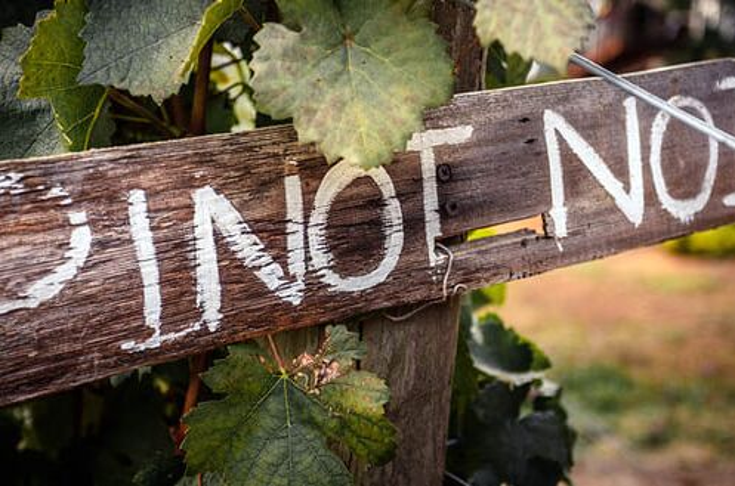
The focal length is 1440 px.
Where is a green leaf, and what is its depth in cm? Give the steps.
Position in the image: (289, 420)
Endpoints: (188, 432), (382, 408)
Apparent span = √((382 - 188)² + (432 - 408)²) = 195 px
Real span ≈ 11.2 cm
Distance from the camera = focal length × real span / apparent span = 1440 × 11.2 / 195 = 82.7 cm
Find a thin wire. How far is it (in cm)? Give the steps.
Position in the image: (444, 290)
Endpoints: (402, 321), (453, 253)
Apparent span = √((453 - 402)² + (321 - 253)²) = 85 px
Real span ≈ 5.3 cm
Distance from the camera = focal length × real span / apparent span = 1440 × 5.3 / 85 = 89.8 cm
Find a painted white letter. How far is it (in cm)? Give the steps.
Position in the image: (145, 269)
Endpoints: (138, 189), (153, 347)
Apparent span = √((153 - 138)² + (347 - 189)²) = 159 px
Real span ≈ 8.6 cm
Distance from the camera = focal length × real span / apparent span = 1440 × 8.6 / 159 = 77.9 cm
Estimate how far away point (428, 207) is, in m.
0.877
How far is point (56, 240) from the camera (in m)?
0.756
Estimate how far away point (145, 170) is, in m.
0.781
